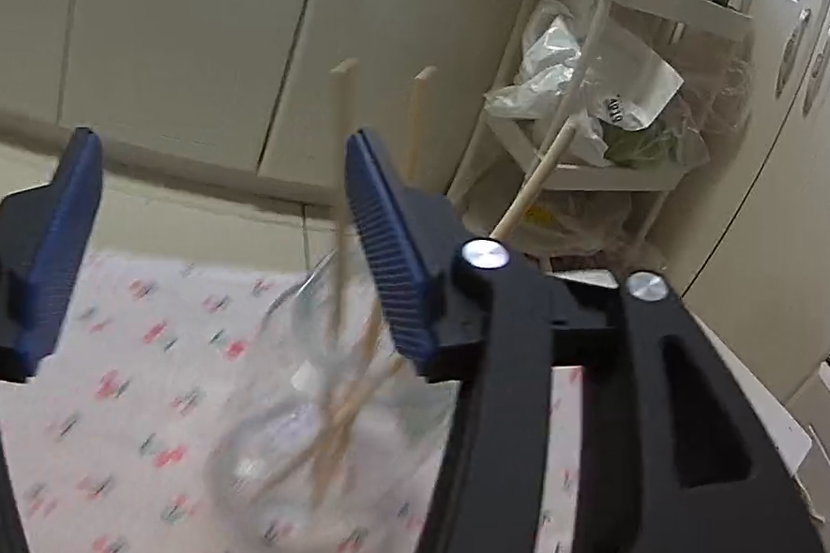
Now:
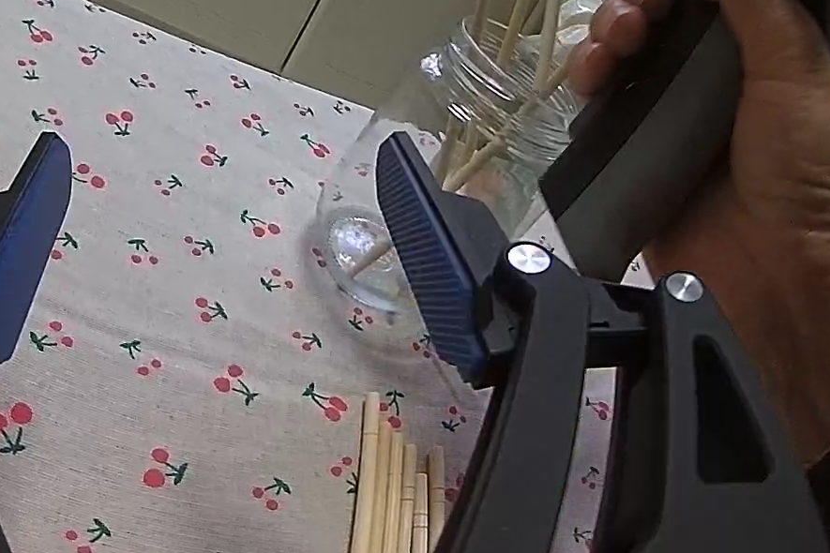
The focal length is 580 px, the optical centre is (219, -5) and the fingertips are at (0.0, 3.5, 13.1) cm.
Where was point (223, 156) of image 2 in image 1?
[123, 383]
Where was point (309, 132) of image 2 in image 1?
[221, 330]
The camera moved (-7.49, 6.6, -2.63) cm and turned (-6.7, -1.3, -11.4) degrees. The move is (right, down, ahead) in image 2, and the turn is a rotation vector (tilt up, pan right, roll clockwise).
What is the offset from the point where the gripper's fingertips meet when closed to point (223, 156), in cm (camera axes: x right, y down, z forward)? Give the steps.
Match in image 1: (123, 383)
Lens distortion: too large to triangulate
Depth by eye ~ 27.1 cm
Right of the camera ~ 0.2 cm
Down from the camera ~ 7.8 cm
Offset = (right, down, depth) - fingertips = (0.2, 7.8, 27.1) - (0.0, 3.5, 13.1) = (0.2, 4.3, 14.0) cm
If I closed now, would that point be between the fingertips? no
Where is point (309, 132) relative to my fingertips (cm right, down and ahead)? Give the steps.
Match in image 1: (221, 330)
Lens distortion: too large to triangulate
Depth by eye ~ 31.6 cm
Right of the camera ~ 5.1 cm
Down from the camera ~ 7.7 cm
Offset = (right, down, depth) - fingertips = (5.1, 7.7, 31.6) - (0.0, 3.5, 13.1) = (5.1, 4.2, 18.5) cm
If I closed now, would that point be between the fingertips? no
